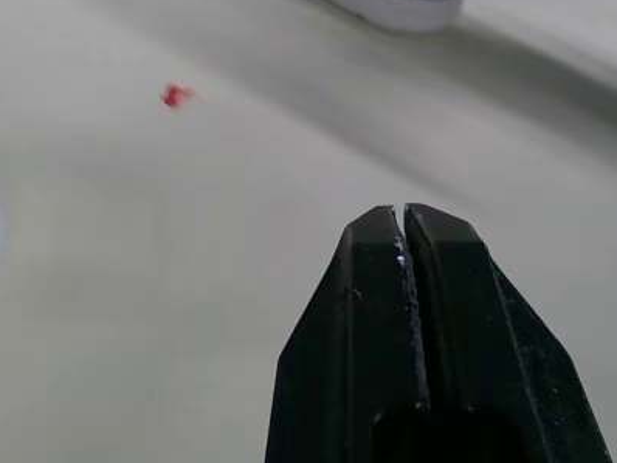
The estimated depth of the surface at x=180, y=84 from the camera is 24.7 centimetres.
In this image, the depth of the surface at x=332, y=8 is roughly 30.3 centimetres.
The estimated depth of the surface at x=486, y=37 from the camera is 32.0 centimetres.
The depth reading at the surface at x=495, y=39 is 32.2 centimetres.
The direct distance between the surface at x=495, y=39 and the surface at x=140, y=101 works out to 19.5 centimetres.
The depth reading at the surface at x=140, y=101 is 23.6 centimetres.
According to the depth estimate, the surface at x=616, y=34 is 35.7 centimetres from the camera.
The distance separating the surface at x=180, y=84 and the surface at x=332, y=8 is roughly 10.1 centimetres.
